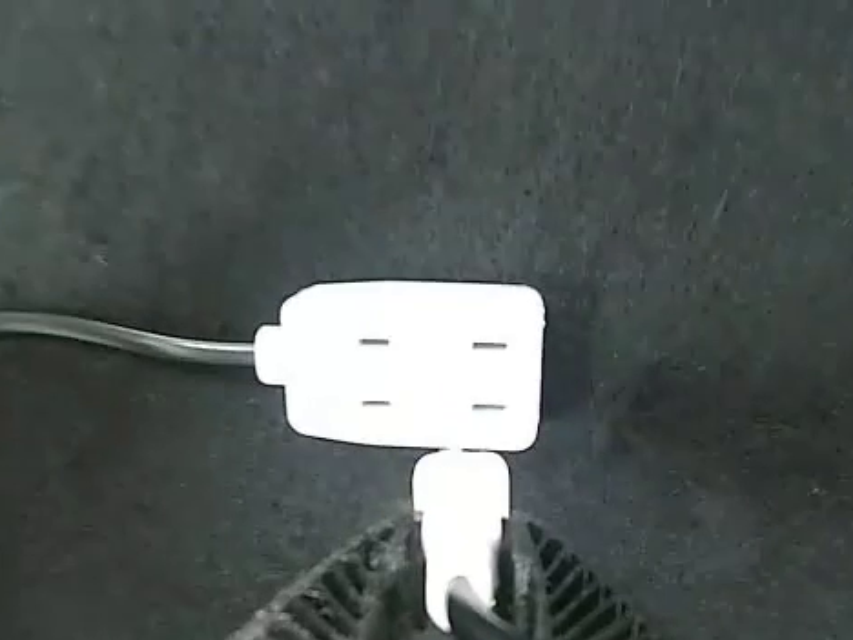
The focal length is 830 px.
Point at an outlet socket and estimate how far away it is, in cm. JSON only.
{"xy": [411, 365], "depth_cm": 13.9}
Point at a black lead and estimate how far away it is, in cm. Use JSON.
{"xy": [99, 332], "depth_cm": 17.8}
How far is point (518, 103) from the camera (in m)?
0.159
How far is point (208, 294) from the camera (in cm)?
17.4
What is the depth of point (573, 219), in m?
0.165
